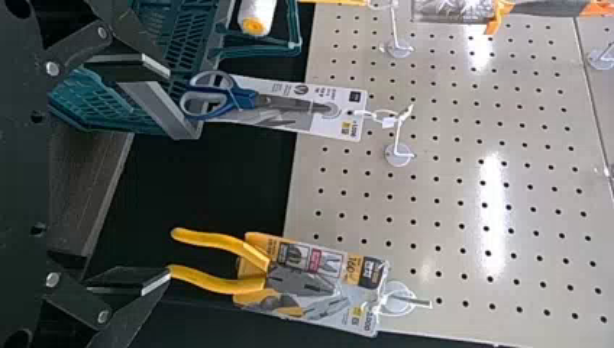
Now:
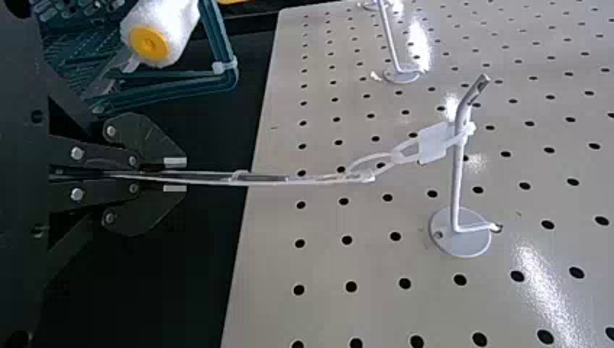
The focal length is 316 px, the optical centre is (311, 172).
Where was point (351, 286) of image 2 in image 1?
[345, 171]
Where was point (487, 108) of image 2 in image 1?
[438, 86]
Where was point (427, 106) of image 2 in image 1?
[406, 79]
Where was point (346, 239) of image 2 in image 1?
[346, 151]
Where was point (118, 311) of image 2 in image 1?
[233, 167]
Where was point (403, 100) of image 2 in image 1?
[393, 71]
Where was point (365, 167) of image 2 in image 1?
[360, 116]
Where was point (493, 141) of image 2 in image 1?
[431, 110]
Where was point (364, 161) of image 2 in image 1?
[360, 113]
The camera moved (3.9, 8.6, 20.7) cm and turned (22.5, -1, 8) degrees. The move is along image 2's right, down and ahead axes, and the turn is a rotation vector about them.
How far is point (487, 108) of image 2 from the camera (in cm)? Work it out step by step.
In image 1: (438, 86)
Lens distortion: small
Corrected for the turn = (438, 86) rotated by (-22.5, 1, -8) degrees = (435, 195)
Disparity in y = 195 - 108 = 87 px
Pixels from centre = 195 - 172 = 23 px
Depth = (focal length · move down - pixels from centre · move ahead) / disparity = (316 · 8.6 - 23 · 20.7) / 87 = (2717.6 - 476.1) / 87 = 2241.5 / 87 = 25.8 cm
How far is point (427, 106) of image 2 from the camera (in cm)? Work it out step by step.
In image 1: (406, 79)
Lens distortion: small
Corrected for the turn = (406, 79) rotated by (-22.5, 1, -8) degrees = (403, 193)
Disparity in y = 193 - 106 = 87 px
Pixels from centre = 193 - 172 = 21 px
Depth = (focal length · move down - pixels from centre · move ahead) / disparity = (316 · 8.6 - 21 · 20.7) / 87 = (2717.6 - 434.7) / 87 = 2282.9 / 87 = 26.2 cm
